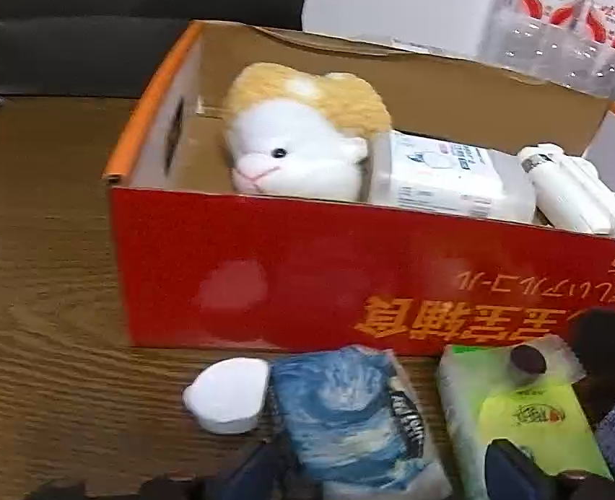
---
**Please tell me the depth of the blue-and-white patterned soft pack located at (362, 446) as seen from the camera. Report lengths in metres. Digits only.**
0.16

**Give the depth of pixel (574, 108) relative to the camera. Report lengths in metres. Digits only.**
0.38

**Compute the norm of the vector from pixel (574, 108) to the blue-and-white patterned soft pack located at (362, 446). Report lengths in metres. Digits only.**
0.34

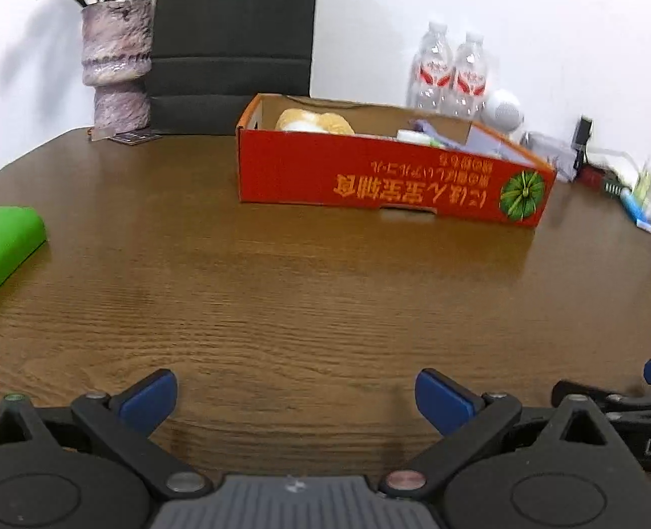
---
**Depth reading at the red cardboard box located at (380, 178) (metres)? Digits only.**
0.33

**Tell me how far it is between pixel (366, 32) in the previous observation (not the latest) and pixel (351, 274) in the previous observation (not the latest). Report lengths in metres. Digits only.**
0.38

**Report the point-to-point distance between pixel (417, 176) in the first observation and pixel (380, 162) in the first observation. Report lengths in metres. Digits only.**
0.02

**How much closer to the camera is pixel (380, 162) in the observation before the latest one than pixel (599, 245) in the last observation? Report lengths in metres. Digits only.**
0.12

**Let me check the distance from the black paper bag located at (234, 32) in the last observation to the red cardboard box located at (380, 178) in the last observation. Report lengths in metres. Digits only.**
0.35

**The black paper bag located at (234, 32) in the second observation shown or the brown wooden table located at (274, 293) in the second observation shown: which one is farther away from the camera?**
black paper bag

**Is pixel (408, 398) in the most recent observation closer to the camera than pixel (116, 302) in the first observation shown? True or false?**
True

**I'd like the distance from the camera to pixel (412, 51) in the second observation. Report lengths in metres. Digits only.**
0.58

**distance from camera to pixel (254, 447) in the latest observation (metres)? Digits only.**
0.14

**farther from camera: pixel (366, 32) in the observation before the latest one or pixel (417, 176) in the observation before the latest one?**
pixel (366, 32) in the observation before the latest one

